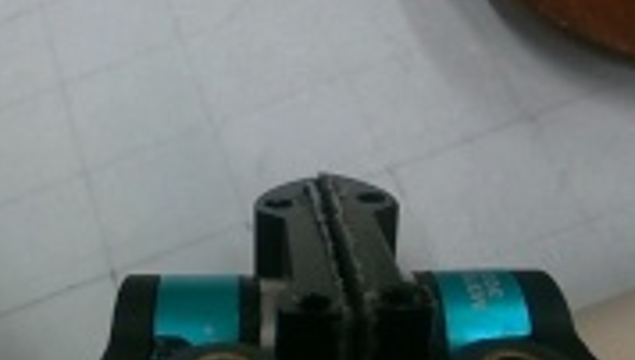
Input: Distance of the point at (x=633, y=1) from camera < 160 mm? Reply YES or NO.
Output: YES.
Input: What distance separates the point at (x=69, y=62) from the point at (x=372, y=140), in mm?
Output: 59 mm.
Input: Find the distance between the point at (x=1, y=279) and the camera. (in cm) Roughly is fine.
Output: 13 cm.
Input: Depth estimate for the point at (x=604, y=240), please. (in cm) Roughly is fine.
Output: 12 cm.
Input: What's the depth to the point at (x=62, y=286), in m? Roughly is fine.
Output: 0.12 m.
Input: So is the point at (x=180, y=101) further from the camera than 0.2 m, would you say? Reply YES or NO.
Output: NO.
